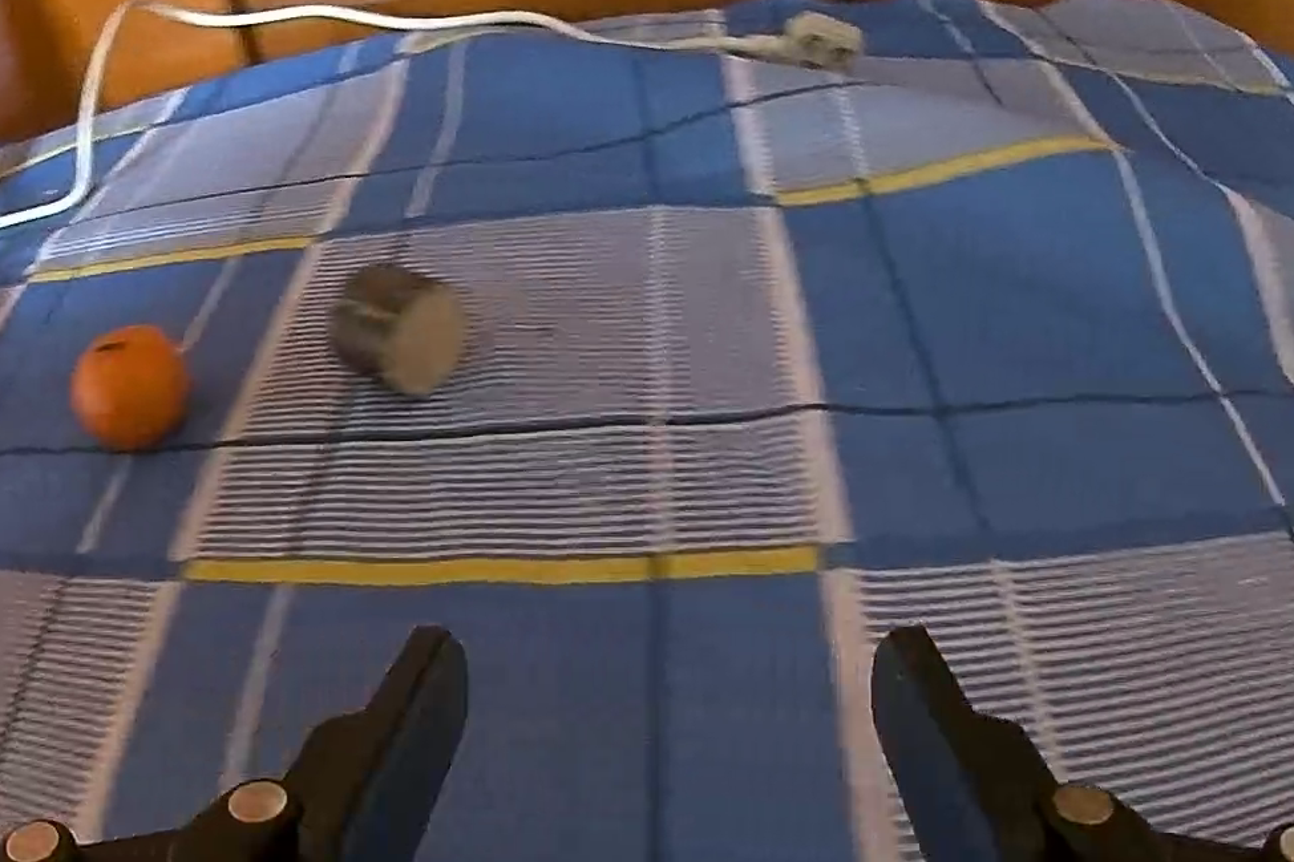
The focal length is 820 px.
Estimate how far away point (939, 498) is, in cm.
18.9
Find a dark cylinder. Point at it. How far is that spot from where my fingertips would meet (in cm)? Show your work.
Where the fingertips would meet: at (675, 644), depth ≈ 12.9 cm
Dark cylinder: at (401, 332), depth ≈ 20.8 cm
Ahead = object depth − fingertip depth = 20.8 − 12.9 = 7.9 cm
Right of the fingertips ≈ -7.2 cm
Down from the fingertips ≈ -6.0 cm
Straight-line distance = √(ahead² + right² + down²) = √(7.9² + (-7.2)² + (-6.0)²) = 12.3 cm
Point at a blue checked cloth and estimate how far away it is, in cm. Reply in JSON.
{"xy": [953, 425], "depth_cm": 20.5}
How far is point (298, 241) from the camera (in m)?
0.292
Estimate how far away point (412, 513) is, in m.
0.197
